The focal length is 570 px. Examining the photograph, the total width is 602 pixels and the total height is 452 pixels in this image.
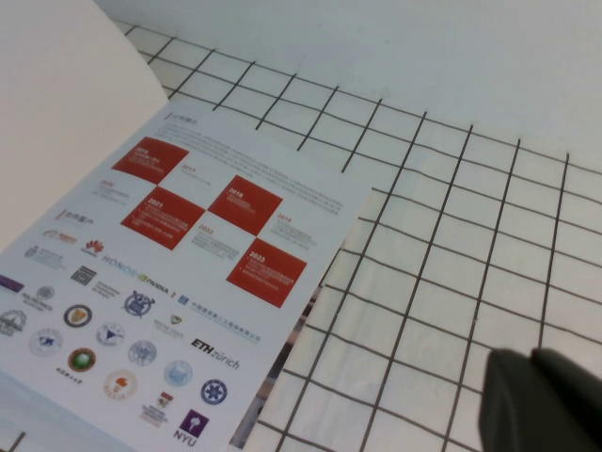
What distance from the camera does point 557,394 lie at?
0.095 metres

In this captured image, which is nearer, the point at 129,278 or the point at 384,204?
the point at 129,278

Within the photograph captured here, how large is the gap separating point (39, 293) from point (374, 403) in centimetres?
24.4

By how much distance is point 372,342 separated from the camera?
414mm

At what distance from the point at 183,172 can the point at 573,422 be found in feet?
1.438

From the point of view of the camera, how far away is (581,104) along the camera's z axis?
1.714 feet

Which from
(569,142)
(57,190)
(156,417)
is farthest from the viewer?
(569,142)

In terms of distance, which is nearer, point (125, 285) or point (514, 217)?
point (125, 285)

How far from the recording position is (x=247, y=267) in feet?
1.444

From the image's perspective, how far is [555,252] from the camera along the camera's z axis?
0.484 metres

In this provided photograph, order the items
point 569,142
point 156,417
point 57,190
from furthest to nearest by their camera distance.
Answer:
point 569,142, point 57,190, point 156,417

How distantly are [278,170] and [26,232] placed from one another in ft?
0.690

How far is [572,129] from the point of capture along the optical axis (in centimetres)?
54.4

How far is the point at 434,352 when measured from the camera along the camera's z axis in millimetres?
413

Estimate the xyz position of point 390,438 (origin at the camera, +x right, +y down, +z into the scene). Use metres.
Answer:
(0.059, 0.129, 0.371)

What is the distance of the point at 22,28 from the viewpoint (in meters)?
0.463

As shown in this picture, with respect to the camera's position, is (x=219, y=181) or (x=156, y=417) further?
(x=219, y=181)

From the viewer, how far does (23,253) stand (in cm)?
42.3

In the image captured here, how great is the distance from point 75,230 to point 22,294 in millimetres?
64

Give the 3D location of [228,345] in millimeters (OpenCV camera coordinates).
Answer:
(-49, 74, 398)

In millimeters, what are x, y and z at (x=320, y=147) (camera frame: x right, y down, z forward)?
(20, -87, 539)

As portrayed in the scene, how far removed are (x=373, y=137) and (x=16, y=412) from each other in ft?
1.242

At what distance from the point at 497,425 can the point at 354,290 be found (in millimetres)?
333
